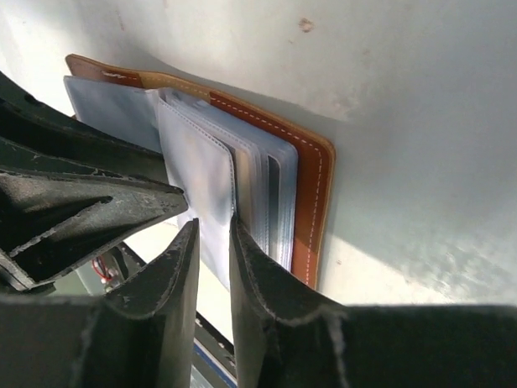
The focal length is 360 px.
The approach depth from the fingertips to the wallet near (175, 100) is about 4.2 cm.
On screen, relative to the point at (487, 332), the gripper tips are higher.
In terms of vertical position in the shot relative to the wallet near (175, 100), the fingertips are further down.
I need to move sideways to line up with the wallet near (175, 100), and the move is 1.5 cm left.
